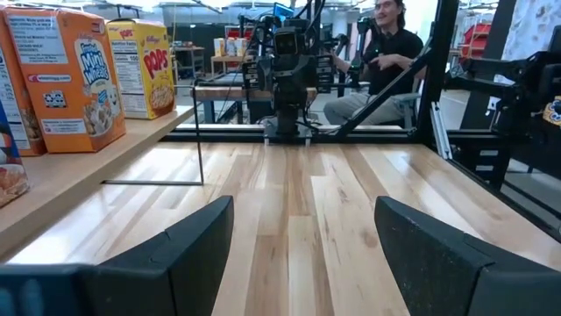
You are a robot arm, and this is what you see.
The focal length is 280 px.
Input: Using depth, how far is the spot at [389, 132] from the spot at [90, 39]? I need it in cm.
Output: 71.6 cm.
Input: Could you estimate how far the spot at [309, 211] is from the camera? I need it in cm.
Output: 45.2 cm.
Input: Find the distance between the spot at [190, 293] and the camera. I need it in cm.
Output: 6.9 cm.
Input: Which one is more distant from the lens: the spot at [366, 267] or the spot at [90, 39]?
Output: The spot at [366, 267].
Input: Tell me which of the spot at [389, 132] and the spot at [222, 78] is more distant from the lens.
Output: The spot at [222, 78].
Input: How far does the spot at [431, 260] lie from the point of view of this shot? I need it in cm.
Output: 7.3 cm.
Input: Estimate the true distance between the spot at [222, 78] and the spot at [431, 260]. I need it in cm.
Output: 217.7 cm.
